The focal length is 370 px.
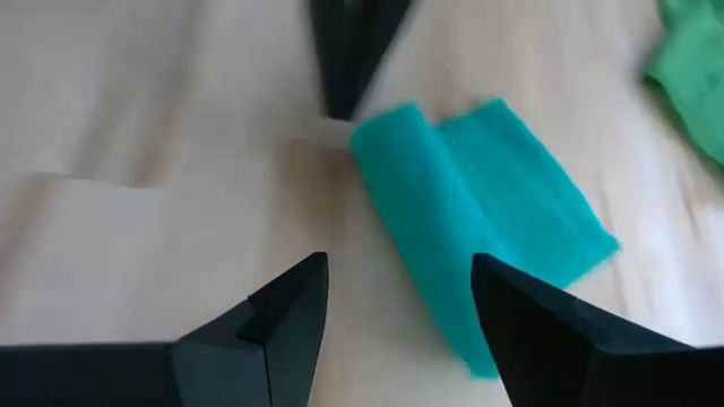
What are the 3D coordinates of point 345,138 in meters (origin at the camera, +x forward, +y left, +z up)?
(0.169, 0.011, 0.030)

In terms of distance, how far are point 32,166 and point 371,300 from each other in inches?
5.28

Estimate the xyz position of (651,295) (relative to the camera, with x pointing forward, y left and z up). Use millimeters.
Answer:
(188, -146, -47)

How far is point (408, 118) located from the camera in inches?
5.84

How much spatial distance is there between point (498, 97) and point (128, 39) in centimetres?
18.3

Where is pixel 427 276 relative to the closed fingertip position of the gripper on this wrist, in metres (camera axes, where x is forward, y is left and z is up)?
(0.032, -0.012, -0.009)

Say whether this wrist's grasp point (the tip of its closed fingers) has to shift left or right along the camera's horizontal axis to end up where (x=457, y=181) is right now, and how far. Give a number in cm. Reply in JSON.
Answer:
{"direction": "right", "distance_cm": 2.6}

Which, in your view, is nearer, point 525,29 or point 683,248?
point 683,248

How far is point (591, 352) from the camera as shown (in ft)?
0.189

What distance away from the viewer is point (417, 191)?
14.2cm

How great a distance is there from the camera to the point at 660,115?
0.239m

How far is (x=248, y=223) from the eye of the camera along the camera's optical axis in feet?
0.475

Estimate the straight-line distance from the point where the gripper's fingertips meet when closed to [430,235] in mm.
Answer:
34

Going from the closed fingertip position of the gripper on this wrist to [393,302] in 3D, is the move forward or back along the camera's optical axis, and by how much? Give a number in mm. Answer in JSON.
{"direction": "forward", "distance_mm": 41}

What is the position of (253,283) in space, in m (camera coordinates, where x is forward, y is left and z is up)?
(0.138, 0.043, -0.030)

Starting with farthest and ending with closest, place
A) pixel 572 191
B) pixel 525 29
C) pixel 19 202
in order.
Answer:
1. pixel 525 29
2. pixel 572 191
3. pixel 19 202

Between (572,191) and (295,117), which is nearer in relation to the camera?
(295,117)

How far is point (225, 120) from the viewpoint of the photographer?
15.6cm

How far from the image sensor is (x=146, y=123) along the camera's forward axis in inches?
5.78

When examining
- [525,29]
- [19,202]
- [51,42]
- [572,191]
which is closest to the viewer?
[19,202]

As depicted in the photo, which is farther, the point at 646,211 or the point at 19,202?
the point at 646,211

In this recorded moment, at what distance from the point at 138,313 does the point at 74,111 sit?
0.083 metres

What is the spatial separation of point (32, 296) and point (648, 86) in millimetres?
345

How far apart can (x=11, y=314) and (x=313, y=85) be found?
14.0 cm

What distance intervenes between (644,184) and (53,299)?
286mm

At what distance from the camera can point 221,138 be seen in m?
0.153

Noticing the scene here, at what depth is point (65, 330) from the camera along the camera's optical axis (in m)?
0.117
